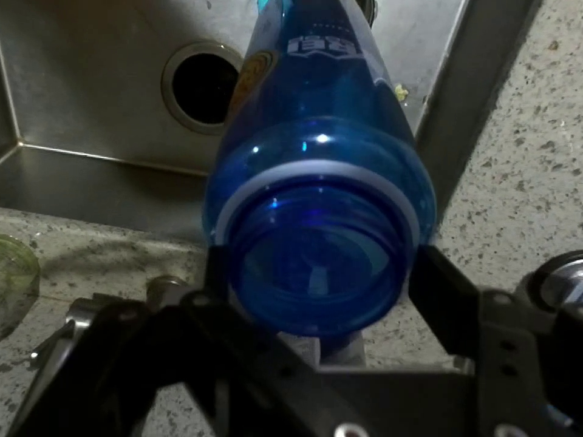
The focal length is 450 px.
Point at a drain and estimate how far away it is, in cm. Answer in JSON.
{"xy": [202, 67], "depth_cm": 52.4}
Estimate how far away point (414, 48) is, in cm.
47.4
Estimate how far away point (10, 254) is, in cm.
49.3
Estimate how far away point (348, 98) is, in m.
0.165
